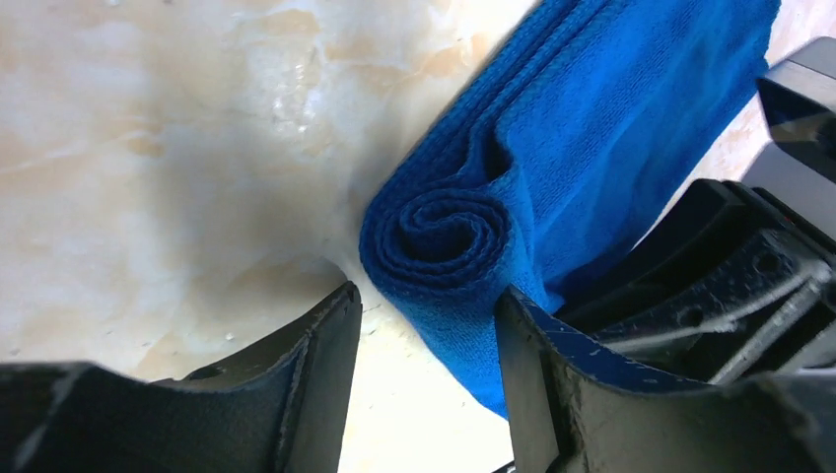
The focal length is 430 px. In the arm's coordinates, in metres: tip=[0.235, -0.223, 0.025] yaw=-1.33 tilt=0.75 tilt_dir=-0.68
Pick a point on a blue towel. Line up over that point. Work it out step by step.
Blue towel: pixel (592, 148)
Going straight down, the gripper lands at: (425, 291)
Offset right in the picture ~ 0.088 m
Offset up in the picture ~ 0.038 m
Picture right, in the arm's axes = (cos(yaw), sin(yaw)) = (cos(-1.33), sin(-1.33)) = (0.238, -0.971)
Picture up, in the arm's axes = (-sin(yaw), cos(yaw)) = (0.971, 0.238)
Move = offset right * picture right + offset up * picture up = 0.088 * (0.238, -0.971) + 0.038 * (0.971, 0.238) = (0.058, -0.076) m
Goal = tip + move = (0.235, -0.223) + (0.058, -0.076) = (0.293, -0.299) m
Length of the move = sqrt(0.058**2 + (-0.076)**2) = 0.096 m
Lined up already (within 0.02 m)? 0.096 >= 0.02, so no
